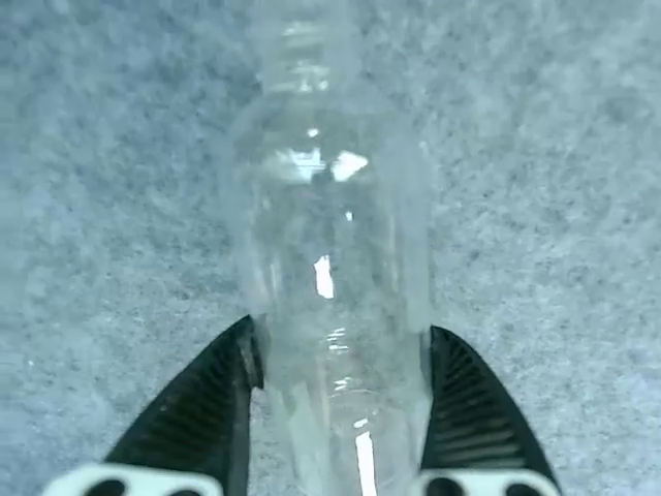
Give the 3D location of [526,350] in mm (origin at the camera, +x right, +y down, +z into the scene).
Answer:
(53, 29, 134)

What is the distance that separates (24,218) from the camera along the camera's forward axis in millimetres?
121

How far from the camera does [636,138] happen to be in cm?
10.7

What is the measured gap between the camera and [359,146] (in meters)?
0.103

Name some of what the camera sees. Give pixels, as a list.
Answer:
- clear bottle (331, 228)

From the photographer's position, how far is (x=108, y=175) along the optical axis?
0.115 meters

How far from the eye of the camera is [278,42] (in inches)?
3.95

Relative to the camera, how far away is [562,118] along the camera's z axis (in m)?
0.105

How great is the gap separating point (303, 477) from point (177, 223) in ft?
0.295

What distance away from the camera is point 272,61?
0.102 m

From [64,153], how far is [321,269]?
0.223 feet

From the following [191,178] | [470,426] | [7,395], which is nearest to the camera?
[470,426]

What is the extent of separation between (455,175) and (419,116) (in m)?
0.017

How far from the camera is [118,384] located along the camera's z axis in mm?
145

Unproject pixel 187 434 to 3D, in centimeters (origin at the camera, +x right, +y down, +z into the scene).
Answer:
(-2.8, 3.4, 8.5)

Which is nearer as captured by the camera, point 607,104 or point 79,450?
point 607,104

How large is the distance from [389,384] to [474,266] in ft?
0.135

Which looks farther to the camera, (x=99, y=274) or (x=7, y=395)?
(x=7, y=395)
